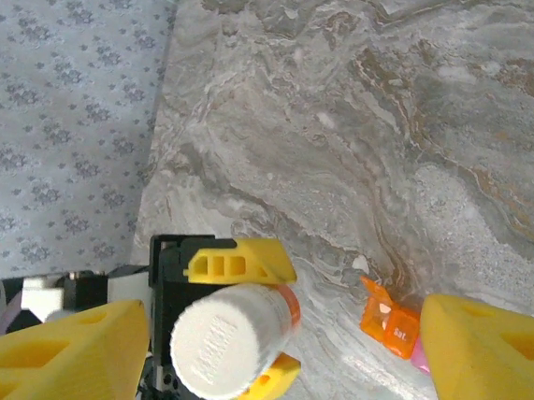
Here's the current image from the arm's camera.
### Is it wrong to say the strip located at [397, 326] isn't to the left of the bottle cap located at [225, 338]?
no

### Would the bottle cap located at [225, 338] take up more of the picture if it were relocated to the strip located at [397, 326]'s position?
no

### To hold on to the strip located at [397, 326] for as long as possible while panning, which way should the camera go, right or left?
right

